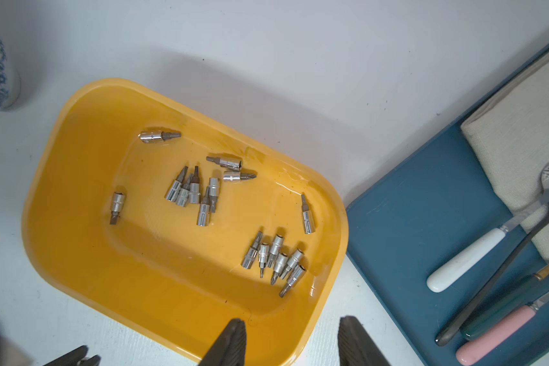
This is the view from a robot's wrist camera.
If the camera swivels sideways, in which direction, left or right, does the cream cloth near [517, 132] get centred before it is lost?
Right.
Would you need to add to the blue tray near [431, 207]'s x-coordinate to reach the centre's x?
No.
